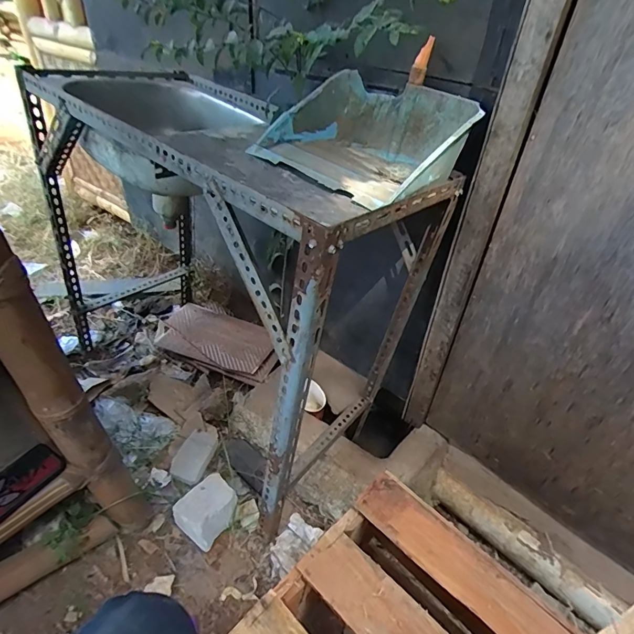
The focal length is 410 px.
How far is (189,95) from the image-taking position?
102.8cm

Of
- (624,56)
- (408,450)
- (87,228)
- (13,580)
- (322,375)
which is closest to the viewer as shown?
(624,56)

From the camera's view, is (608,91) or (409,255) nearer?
(608,91)

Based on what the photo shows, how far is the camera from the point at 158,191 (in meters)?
0.861

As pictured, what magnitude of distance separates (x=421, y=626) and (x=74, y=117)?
1.032 m

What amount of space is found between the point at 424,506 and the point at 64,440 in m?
0.622

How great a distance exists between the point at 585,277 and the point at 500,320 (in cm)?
17.3

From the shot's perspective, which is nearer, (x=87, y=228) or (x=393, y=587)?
(x=393, y=587)

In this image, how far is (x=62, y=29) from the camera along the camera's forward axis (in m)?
1.831

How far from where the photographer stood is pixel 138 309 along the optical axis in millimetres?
1544

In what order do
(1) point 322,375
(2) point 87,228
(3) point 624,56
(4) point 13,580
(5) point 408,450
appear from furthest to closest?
(2) point 87,228 → (1) point 322,375 → (5) point 408,450 → (4) point 13,580 → (3) point 624,56

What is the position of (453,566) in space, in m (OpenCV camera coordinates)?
(0.200, 0.364, 0.599)

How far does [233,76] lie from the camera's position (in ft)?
3.632

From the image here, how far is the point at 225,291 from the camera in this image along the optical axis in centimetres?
156.8

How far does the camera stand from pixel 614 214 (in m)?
0.621

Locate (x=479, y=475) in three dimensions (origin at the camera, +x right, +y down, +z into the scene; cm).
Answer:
(40.2, 39.3, 101.4)

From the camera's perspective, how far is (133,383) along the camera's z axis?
1.190 m

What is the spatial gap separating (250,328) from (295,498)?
587 millimetres

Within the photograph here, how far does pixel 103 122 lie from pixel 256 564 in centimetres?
93.9

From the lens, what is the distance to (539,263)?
28.62 inches

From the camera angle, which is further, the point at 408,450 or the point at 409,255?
the point at 408,450

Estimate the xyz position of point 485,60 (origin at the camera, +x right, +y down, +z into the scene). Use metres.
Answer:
(0.280, -0.425, 0.680)

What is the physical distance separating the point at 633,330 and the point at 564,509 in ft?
1.536
